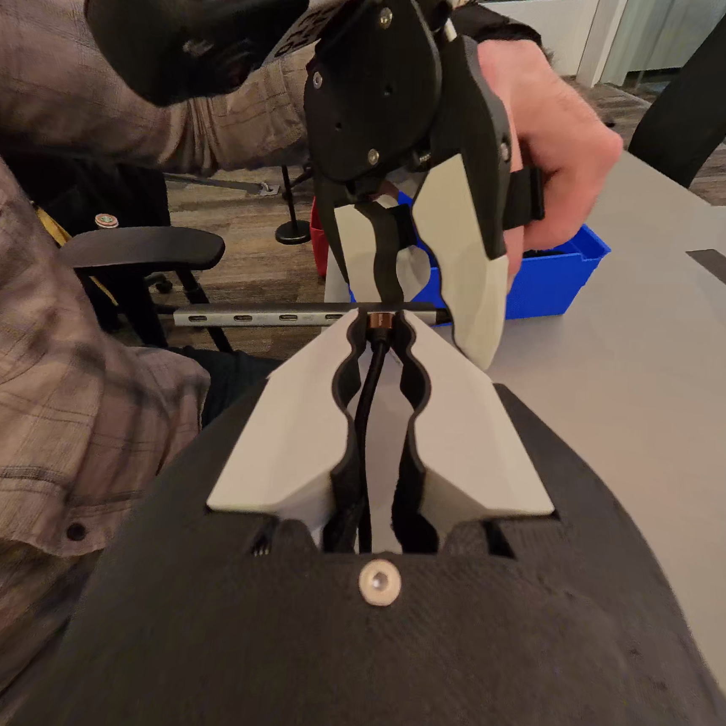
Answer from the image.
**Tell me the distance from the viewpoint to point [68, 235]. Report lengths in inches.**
around 37.0 in

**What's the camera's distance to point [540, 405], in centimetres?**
around 35.7 cm

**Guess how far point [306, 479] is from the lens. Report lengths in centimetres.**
around 7.0 cm

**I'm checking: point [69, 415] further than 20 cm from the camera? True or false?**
true

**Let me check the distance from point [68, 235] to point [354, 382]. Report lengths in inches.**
around 47.0 in

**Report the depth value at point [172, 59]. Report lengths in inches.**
around 3.2 in

